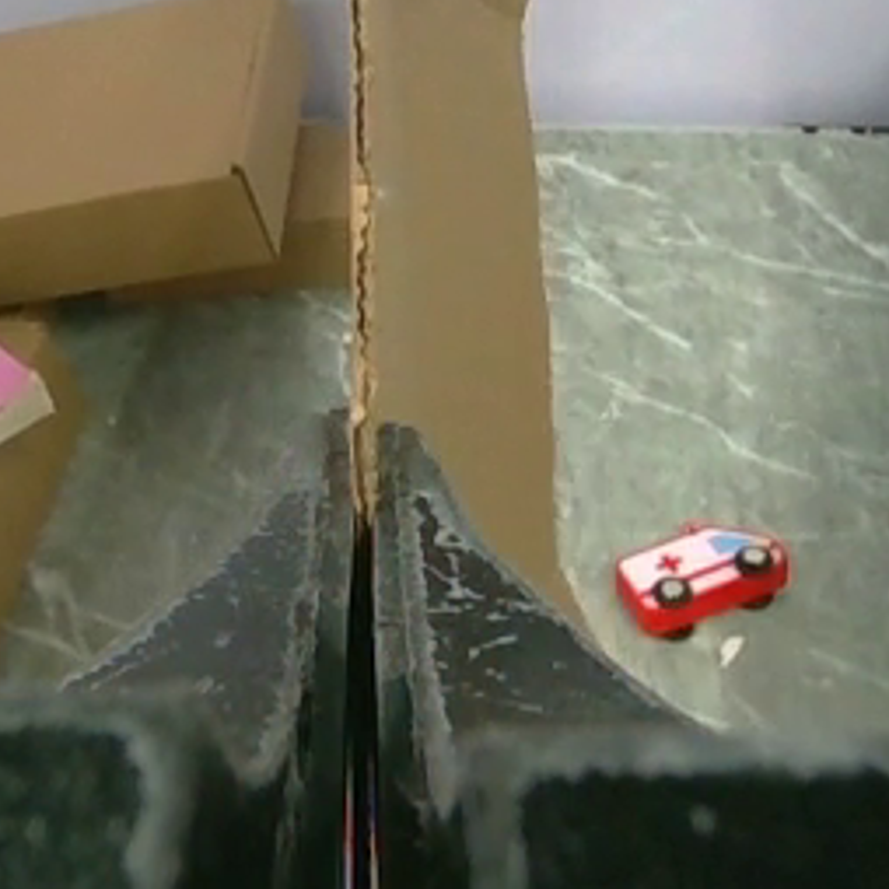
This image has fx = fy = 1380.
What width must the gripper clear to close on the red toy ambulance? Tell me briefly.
Probably around 4cm.
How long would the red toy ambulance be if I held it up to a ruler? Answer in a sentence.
I'd say 7cm.
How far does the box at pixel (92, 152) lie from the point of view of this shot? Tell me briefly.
70cm, roughly.
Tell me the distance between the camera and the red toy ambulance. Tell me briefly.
59cm.
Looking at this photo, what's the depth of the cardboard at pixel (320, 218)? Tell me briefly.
Roughly 75cm.
